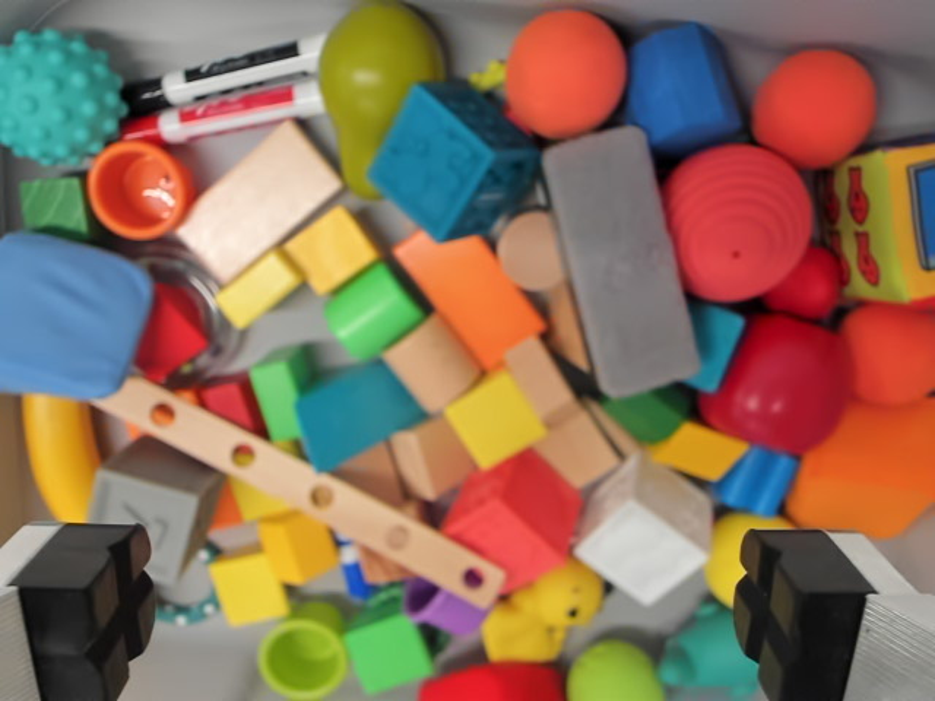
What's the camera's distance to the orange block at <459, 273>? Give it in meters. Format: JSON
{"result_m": 0.424}

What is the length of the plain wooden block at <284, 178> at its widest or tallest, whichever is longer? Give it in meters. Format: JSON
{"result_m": 0.089}

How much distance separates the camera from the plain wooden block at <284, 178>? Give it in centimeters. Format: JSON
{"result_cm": 41.0}

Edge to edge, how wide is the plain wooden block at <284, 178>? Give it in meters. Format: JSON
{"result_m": 0.045}

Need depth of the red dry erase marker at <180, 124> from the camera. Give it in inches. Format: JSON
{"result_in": 16.0}

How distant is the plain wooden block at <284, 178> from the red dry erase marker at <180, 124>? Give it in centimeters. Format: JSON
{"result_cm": 6.2}

